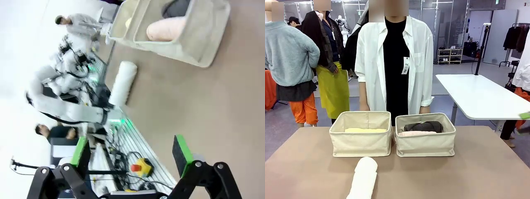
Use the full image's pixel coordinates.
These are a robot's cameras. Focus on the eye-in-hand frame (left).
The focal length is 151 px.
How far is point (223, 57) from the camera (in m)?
0.320
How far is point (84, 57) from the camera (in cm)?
106.1
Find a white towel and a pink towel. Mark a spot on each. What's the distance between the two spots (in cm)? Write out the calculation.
White towel: at (123, 83), depth ~ 68.5 cm
Pink towel: at (165, 29), depth ~ 42.2 cm
Offset across the image ~ 20.0 cm
Depth offset = 68.5 - 42.2 = 26.3 cm
Straight-line distance = sqrt(offset across the image**2 + depth offset**2) = sqrt(20.0**2 + 26.3**2) = 33.0 cm
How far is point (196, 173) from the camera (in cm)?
8.4
